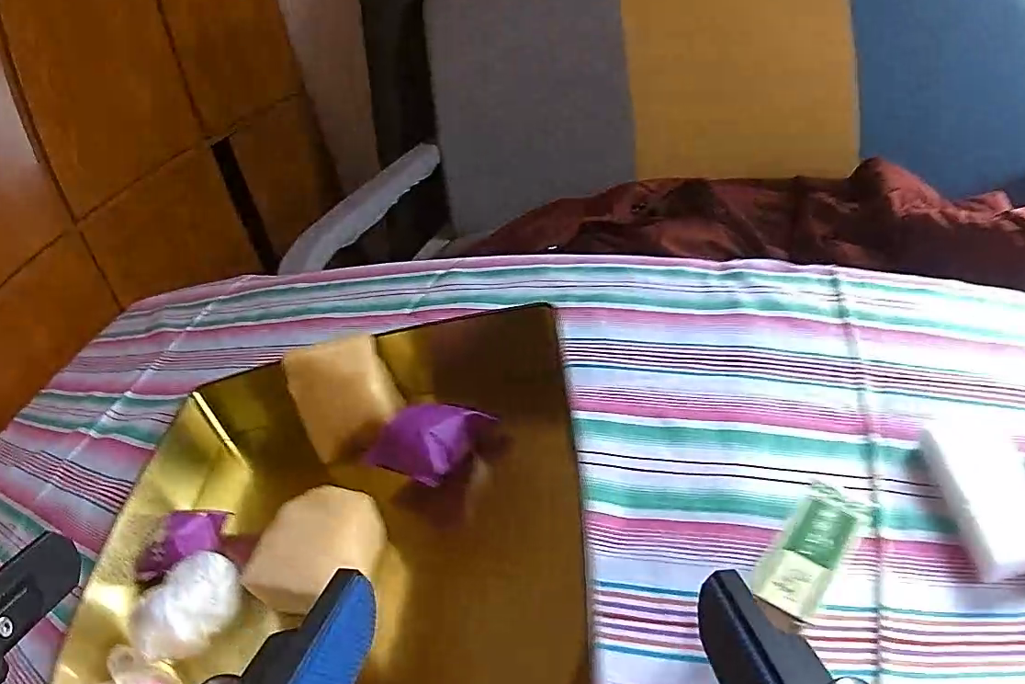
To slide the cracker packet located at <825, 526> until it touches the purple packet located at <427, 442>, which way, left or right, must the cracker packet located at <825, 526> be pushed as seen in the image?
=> left
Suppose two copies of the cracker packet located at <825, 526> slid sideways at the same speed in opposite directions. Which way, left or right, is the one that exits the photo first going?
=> right
